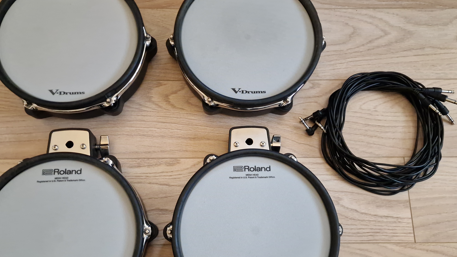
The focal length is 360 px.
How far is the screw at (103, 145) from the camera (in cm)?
65.2
